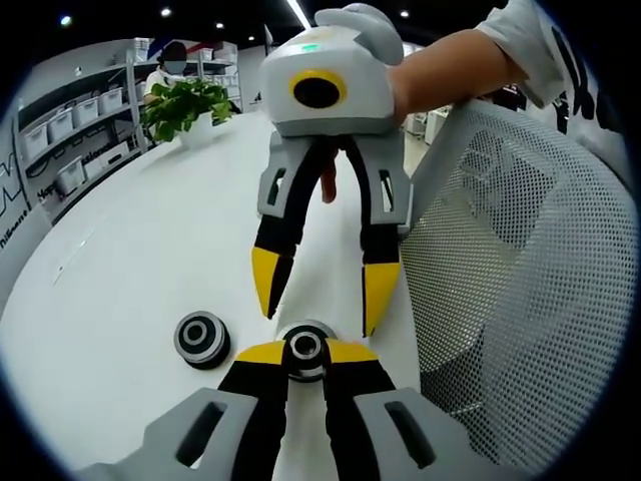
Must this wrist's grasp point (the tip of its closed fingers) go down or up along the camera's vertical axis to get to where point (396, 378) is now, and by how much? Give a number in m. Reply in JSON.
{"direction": "down", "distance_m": 0.031}

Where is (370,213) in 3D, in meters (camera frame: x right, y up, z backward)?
(0.030, 0.018, -0.119)

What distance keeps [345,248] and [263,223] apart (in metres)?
0.100

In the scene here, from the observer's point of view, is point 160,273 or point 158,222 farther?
point 158,222

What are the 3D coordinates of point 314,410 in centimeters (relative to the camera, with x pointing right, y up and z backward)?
(-0.1, -10.2, -10.2)

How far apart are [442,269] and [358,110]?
15.4 centimetres

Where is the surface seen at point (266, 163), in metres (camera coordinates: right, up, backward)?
(-0.102, 0.165, -0.403)

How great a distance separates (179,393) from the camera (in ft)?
0.327

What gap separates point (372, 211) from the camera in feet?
0.386

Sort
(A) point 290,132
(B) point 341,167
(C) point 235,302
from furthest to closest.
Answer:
(B) point 341,167 → (C) point 235,302 → (A) point 290,132

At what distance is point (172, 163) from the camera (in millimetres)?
505

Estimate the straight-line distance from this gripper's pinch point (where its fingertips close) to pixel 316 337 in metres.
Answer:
0.009

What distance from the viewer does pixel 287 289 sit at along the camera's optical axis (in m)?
0.176

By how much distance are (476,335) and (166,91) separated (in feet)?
3.155

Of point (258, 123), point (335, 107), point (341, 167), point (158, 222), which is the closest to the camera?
point (335, 107)

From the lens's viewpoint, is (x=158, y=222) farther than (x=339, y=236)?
Yes

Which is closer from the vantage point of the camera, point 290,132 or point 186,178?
point 290,132

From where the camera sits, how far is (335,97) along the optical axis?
0.285 ft

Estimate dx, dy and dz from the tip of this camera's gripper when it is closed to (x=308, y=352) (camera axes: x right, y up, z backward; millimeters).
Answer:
(-9, -9, -7)

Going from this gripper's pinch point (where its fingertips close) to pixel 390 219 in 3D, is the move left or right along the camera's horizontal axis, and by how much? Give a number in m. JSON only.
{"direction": "right", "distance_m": 0.038}

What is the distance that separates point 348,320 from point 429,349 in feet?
0.243

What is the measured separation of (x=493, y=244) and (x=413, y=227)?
113mm

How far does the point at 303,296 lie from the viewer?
0.558 feet

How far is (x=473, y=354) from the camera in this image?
10.8 cm

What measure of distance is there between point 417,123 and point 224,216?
4.220 meters

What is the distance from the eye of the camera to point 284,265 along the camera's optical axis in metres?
0.137

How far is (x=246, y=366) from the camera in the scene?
0.074 metres
